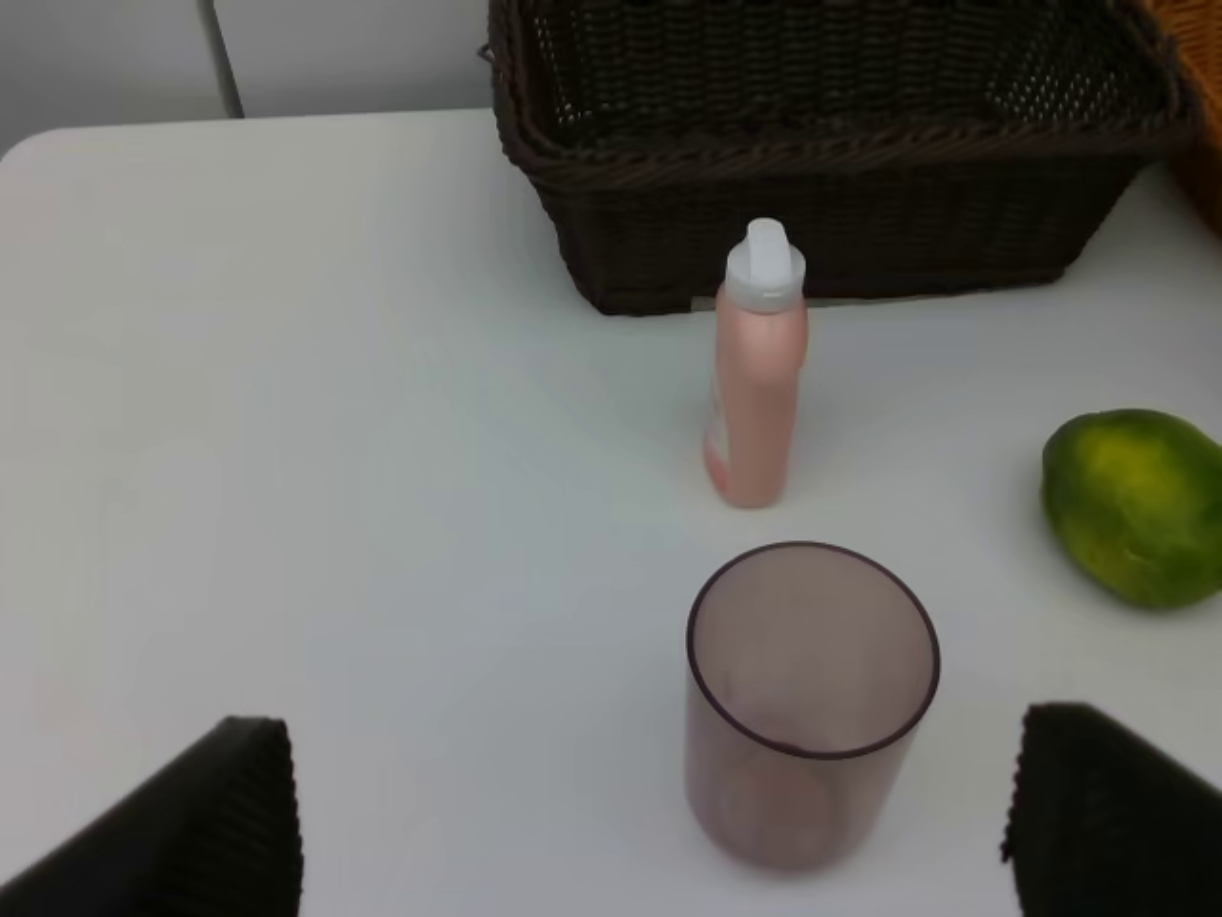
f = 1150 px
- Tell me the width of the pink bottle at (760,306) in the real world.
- 0.031 m
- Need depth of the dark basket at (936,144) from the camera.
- 0.465 m
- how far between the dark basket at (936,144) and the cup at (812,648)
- 0.220 m
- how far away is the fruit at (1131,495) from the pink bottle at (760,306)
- 0.147 m
